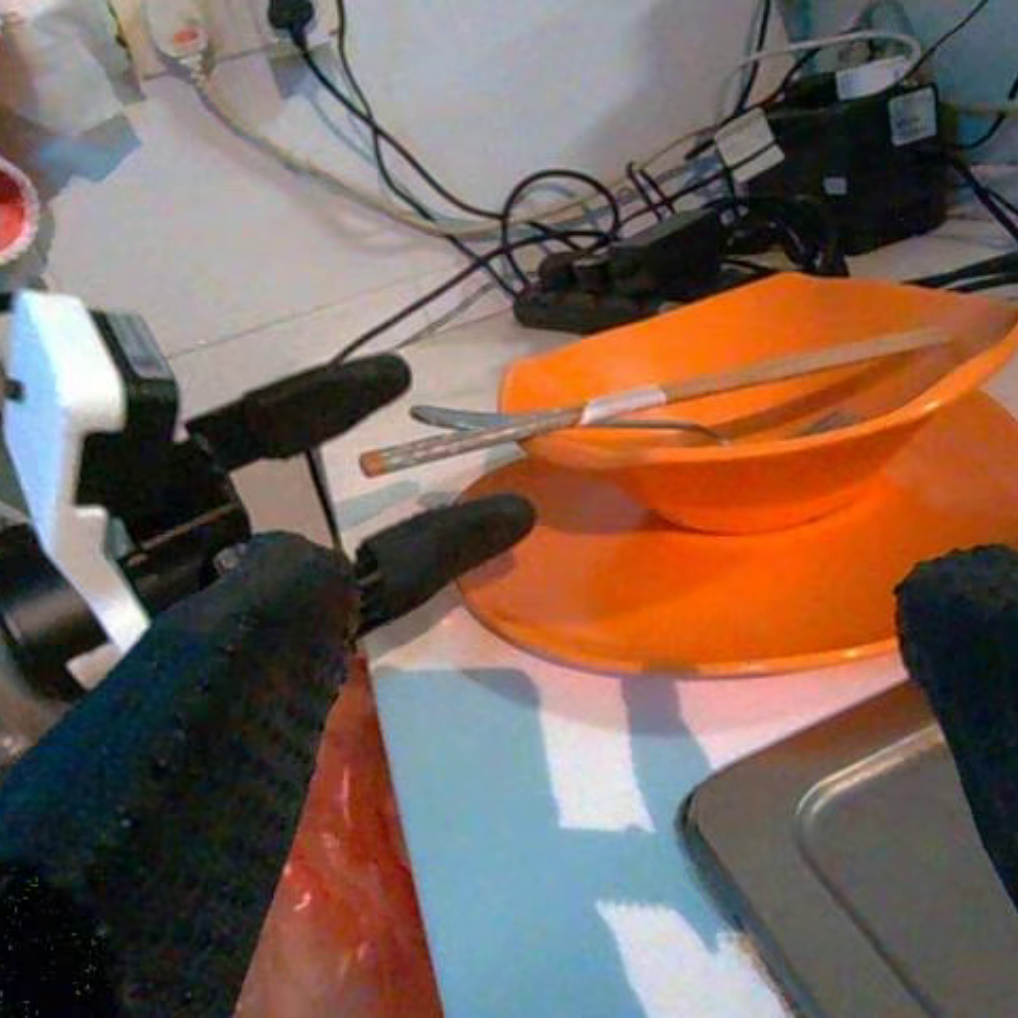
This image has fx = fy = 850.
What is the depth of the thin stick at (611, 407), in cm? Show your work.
Actual size ≈ 21.4 cm
Opposite edges: (360, 466), (941, 331)
Apparent size = sqrt((941 - 360)^2 + (466 - 331)^2) = 596 px
Distance = focal length * actual size / apparent size = 850 * 21.4 / 596 = 30.5 cm
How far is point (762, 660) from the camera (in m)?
0.229
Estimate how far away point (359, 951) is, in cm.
37.4
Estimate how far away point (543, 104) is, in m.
0.737
